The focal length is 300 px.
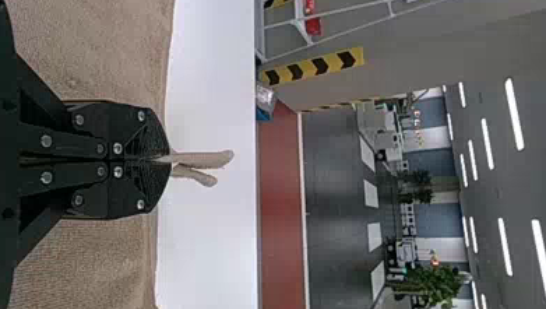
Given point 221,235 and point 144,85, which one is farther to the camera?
point 221,235

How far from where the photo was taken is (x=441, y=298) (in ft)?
24.348

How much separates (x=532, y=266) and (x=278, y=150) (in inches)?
217.98

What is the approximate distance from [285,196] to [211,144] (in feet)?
7.728

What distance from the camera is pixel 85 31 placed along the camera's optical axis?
252 millimetres

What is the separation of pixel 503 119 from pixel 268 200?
5909 millimetres

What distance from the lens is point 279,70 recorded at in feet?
7.568

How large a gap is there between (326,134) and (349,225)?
1628 millimetres

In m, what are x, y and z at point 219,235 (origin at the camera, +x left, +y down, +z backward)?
(0.069, 0.105, -0.392)

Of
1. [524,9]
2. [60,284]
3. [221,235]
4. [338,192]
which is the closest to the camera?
[60,284]

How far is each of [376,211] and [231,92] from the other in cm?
768.3

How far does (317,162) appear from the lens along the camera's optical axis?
12.104 feet

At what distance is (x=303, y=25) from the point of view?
1938 mm

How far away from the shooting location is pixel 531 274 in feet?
17.652

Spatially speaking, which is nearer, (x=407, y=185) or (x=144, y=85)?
(x=144, y=85)

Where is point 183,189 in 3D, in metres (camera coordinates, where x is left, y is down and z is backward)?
(0.101, 0.040, -0.344)

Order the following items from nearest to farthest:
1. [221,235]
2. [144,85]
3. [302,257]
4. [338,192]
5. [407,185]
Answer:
[144,85]
[221,235]
[302,257]
[338,192]
[407,185]

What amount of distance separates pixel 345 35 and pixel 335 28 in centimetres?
11.2

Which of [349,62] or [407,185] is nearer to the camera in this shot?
[349,62]

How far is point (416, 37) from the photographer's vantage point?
74.53 inches

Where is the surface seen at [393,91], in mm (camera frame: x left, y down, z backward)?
(-1019, -532, -2571)

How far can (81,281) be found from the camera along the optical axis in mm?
221

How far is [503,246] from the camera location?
6650 millimetres
